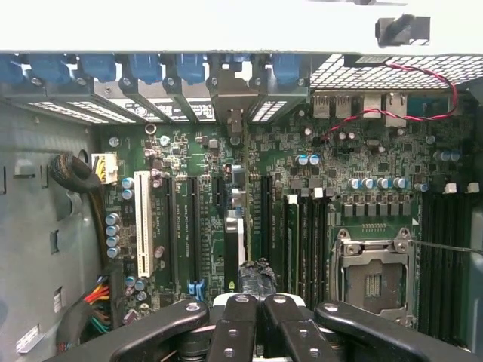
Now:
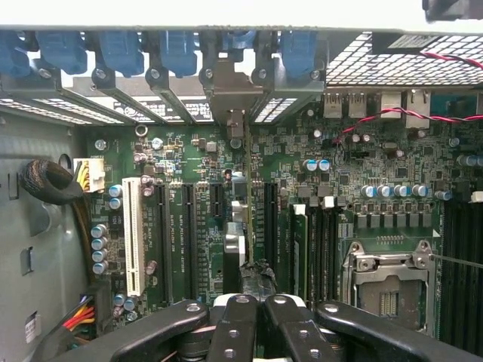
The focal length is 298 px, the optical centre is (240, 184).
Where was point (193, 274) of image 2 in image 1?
[197, 258]
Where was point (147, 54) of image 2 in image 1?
[164, 66]
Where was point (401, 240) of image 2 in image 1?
[383, 228]
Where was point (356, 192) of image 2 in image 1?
[343, 184]
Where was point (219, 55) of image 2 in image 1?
[223, 66]
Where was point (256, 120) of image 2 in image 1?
[254, 119]
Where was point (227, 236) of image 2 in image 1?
[228, 219]
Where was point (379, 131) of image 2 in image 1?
[364, 130]
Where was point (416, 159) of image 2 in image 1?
[397, 155]
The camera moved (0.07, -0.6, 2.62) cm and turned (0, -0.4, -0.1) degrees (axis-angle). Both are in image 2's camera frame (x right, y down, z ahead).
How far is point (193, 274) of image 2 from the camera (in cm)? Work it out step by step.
Same point in image 1: (197, 258)
Lens distortion: small
Without the rotation = (197, 258) rotated by (0, 0.4, 0.1) degrees = (199, 258)
Shift in y = 258 − 274 = -16 px
Pixels from centre = 258 − 184 = 74 px
Depth = (focal length × move down − pixels from centre × move ahead) ÷ shift = (298 × (-0.6) − 74 × 2.62) ÷ (-16) = (-178.8 − 193.88) ÷ (-16) = -372.68 ÷ (-16) = 23.3 cm
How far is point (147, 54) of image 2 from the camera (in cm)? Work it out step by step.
Same point in image 1: (164, 66)
Lens distortion: small
Without the rotation = (164, 66) rotated by (0, 0.4, 0.1) degrees = (166, 66)
Shift in x = 166 − 147 = 19 px
Pixels from centre = 166 − 240 = -74 px
Depth = (focal length × move right − pixels from centre × move ahead) ÷ shift = (298 × 0.07 − (-74) × 2.62) ÷ 19 = (20.86 − (-193.88)) ÷ 19 = 214.74 ÷ 19 = 11.3 cm
